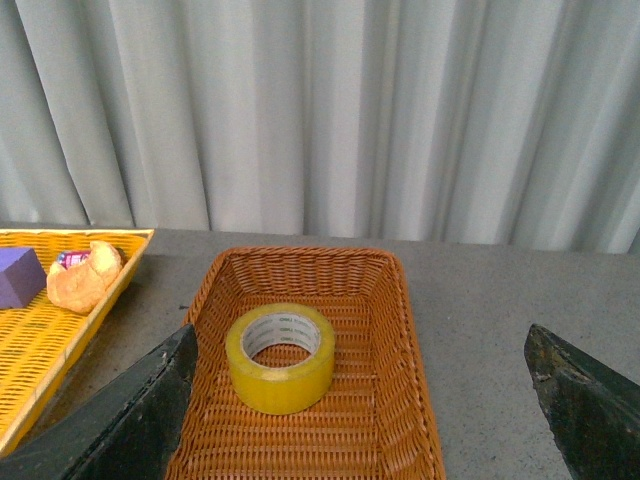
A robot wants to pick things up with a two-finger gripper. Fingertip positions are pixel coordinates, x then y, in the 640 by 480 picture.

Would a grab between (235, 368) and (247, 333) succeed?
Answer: No

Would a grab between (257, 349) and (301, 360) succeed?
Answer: No

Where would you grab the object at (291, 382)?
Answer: [[218, 364], [258, 360]]

